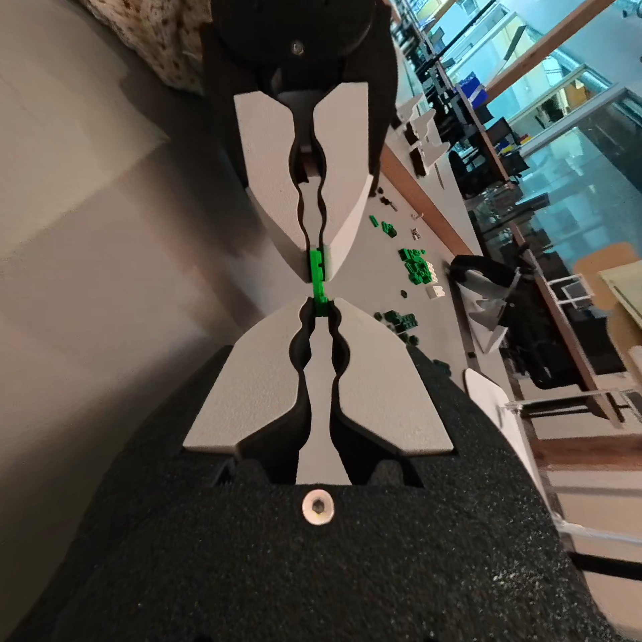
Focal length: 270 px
Please report the distance between the lens and the spot at pixel (448,495). Reply in plain English.
Answer:
The distance from the camera to the spot at pixel (448,495) is 55 mm.
I wonder if the spot at pixel (483,413) is further away from the camera than the spot at pixel (15,124). Yes or no?
Answer:
no
Straight-line distance, the spot at pixel (40,359) to the spot at pixel (635,45)? Reply in plain English.
Answer:
The spot at pixel (40,359) and the spot at pixel (635,45) are 6948 mm apart.
What's the 3D distance the spot at pixel (483,413) to the spot at pixel (448,495)? Reply in plain English.
Answer:
The 3D distance between the spot at pixel (483,413) and the spot at pixel (448,495) comes to 27 mm.
